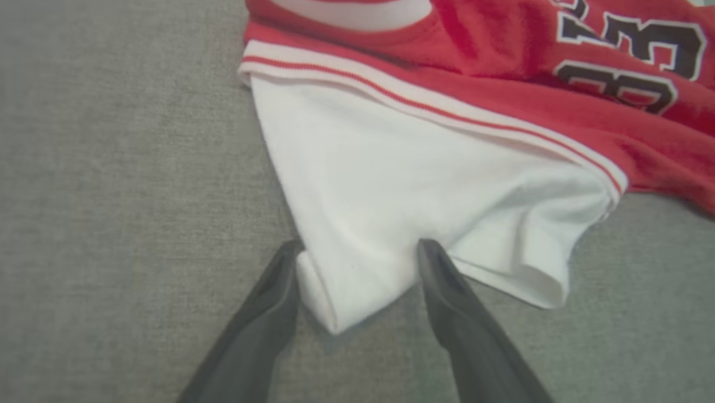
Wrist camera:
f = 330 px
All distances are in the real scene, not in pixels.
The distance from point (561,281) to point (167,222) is 13 centimeters.
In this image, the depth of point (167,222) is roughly 10 centimeters.
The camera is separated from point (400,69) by 14 centimeters.
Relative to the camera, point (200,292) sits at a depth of 9 centimeters.
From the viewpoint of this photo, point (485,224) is 12 centimeters away.
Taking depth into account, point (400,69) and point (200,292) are 11 centimeters apart.
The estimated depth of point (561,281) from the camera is 10 centimeters.
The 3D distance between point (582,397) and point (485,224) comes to 7 centimeters.
